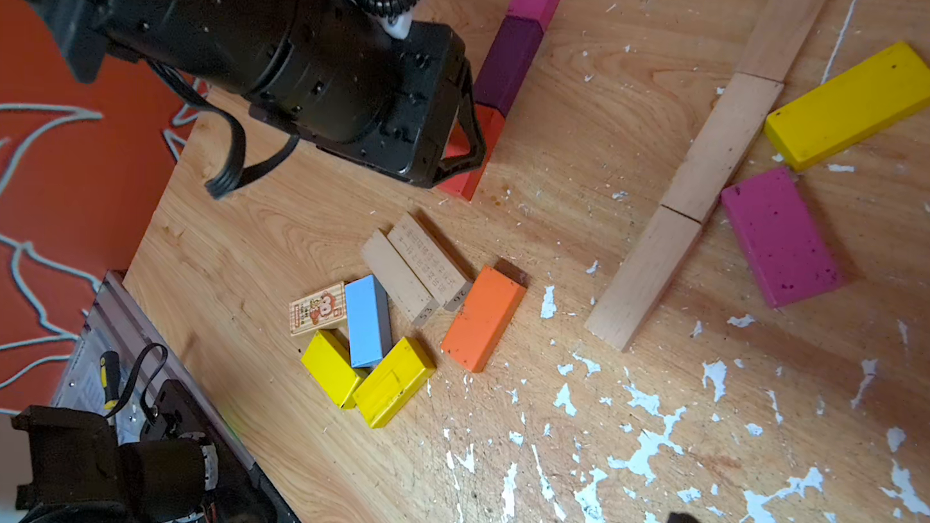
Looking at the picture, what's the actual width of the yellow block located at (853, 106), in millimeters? 32 millimeters
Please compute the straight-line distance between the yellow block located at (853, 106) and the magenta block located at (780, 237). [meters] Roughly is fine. 0.07 meters
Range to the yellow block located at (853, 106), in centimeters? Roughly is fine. 21 centimeters
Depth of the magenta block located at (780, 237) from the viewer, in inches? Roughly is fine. 8 inches
